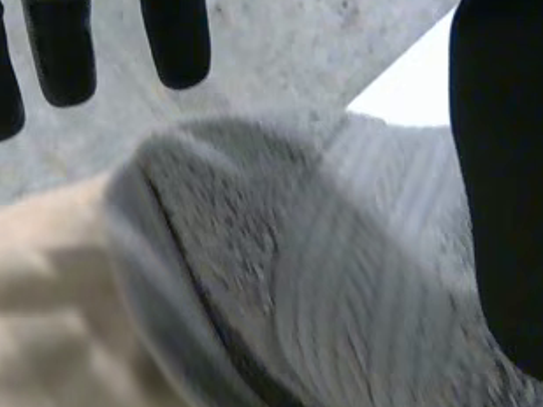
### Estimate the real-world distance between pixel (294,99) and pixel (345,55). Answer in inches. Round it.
My estimate is 3in.

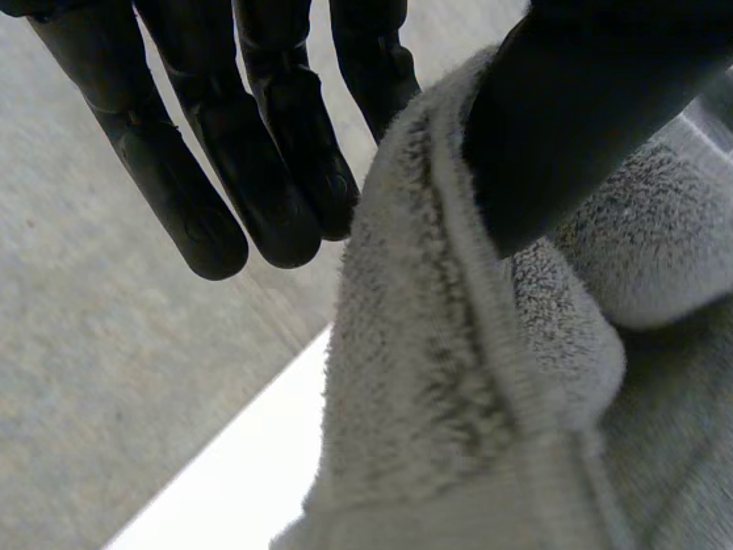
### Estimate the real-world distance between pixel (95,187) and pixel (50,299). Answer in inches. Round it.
My estimate is 5in.

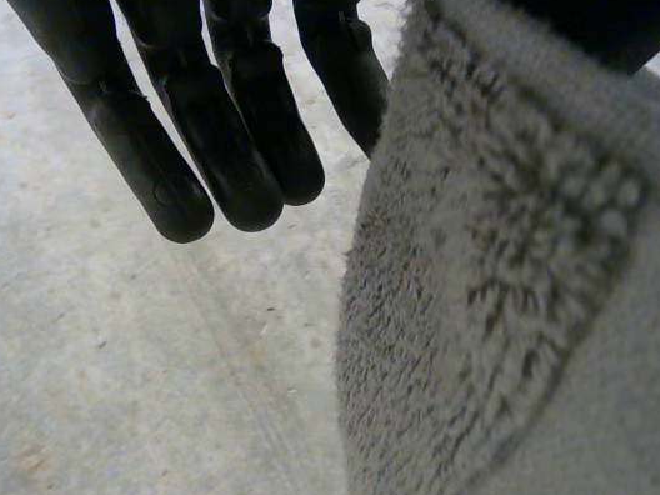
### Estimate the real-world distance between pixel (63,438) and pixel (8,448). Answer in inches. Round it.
My estimate is 2in.

